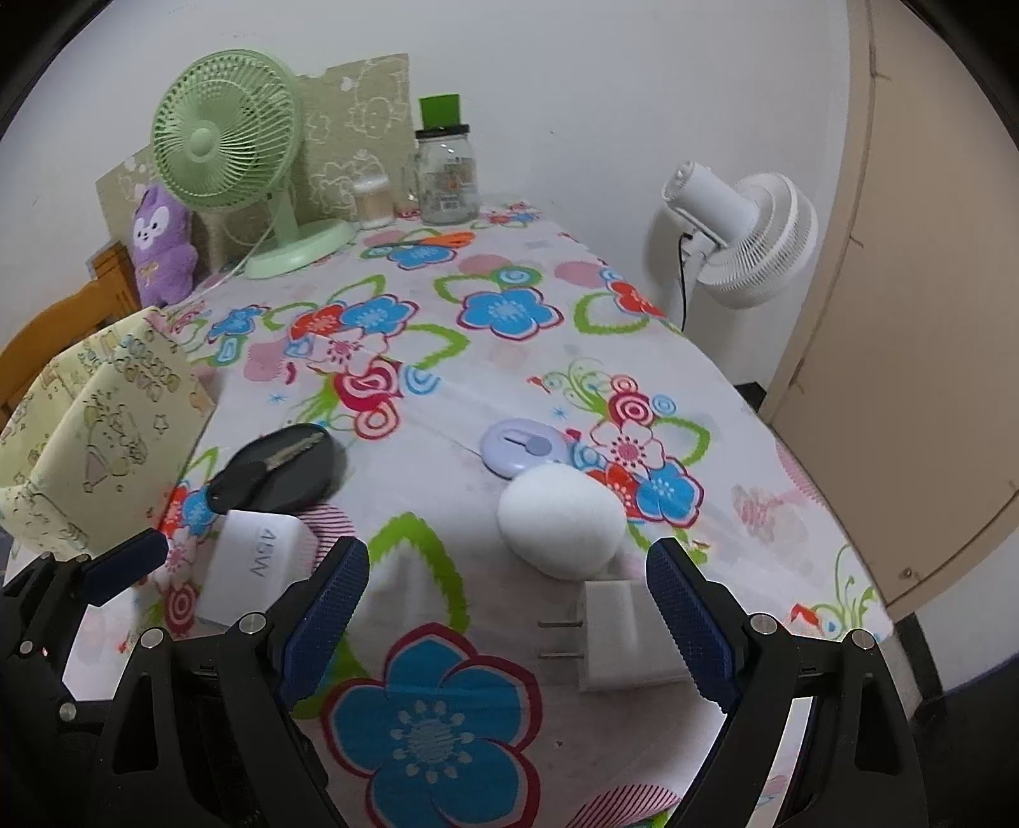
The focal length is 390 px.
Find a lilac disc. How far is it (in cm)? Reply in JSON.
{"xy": [520, 449], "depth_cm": 18.8}
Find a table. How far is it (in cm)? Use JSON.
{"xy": [574, 332], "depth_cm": 27.4}
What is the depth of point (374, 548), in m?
0.17
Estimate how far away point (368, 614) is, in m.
0.14
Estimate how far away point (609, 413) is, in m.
0.22
